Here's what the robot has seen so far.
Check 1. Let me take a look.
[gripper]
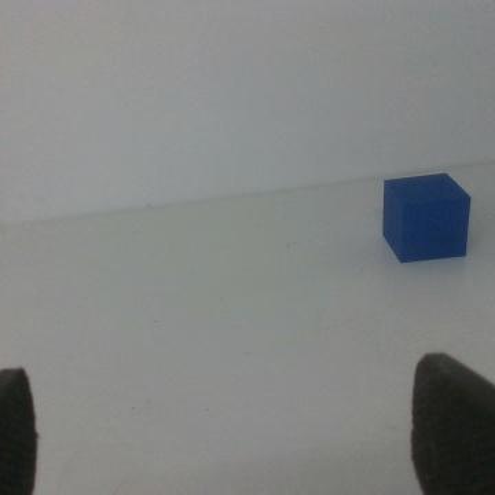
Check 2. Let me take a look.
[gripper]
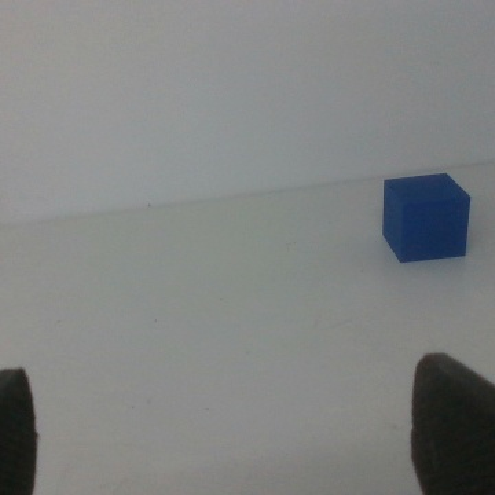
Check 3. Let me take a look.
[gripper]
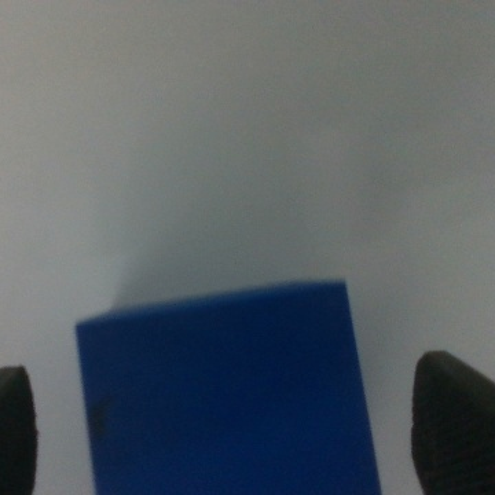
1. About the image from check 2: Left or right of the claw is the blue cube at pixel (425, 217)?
Right.
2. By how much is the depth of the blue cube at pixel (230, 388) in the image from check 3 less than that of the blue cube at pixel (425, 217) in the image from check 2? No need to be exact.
0.35 m.
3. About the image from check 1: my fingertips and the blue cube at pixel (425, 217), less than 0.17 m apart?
Nope.
